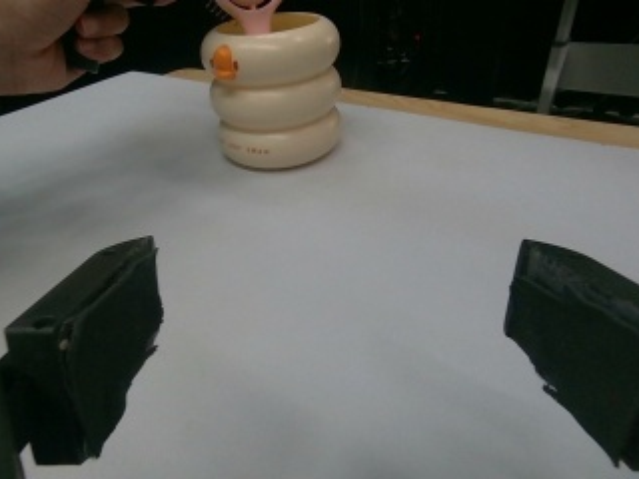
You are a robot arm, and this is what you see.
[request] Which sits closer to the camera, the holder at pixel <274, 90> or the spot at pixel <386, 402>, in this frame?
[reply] spot at pixel <386, 402>
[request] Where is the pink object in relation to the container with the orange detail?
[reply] The pink object is sticking out of the top of the container.
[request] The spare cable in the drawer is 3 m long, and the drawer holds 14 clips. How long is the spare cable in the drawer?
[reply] The spare cable is 3 m long.
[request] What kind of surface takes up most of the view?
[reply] A plain white tabletop
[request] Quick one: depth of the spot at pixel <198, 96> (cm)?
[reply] 50.4
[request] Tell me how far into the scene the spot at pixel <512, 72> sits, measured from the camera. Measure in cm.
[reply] 168.5
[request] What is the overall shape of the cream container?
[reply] Like three stacked rings
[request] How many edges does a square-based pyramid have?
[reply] Eight edges
